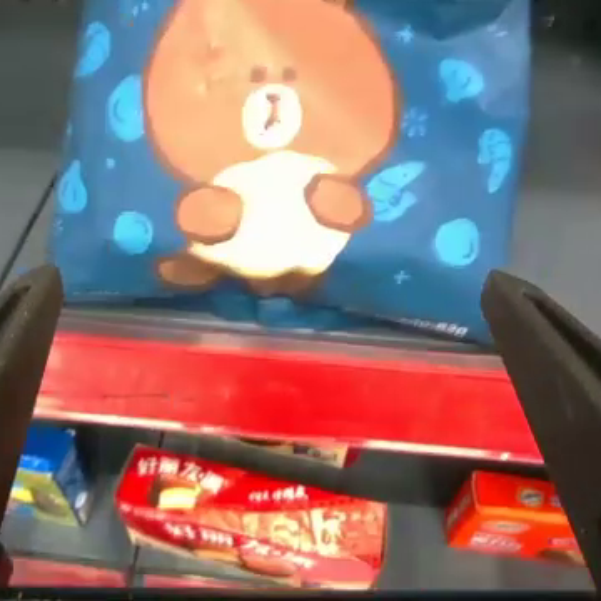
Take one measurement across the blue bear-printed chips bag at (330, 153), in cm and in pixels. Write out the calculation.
Real span: about 16.5 cm
Endpoints: (67, 129), (518, 171)
Span in the image = sqrt((518 - 67)^2 + (171 - 129)^2) = 453 px
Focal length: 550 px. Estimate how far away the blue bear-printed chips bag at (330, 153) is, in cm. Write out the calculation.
Distance from the camera = focal length * real span / span in the image = 550 * 16.5 / 453 = 20.0 cm
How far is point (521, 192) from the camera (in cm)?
29.0
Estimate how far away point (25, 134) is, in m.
0.33
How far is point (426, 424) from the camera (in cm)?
23.4
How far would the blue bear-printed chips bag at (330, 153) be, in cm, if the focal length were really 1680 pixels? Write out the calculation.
Distance from the camera = focal length * real span / span in the image = 1680 * 16.5 / 453 = 61.2 cm
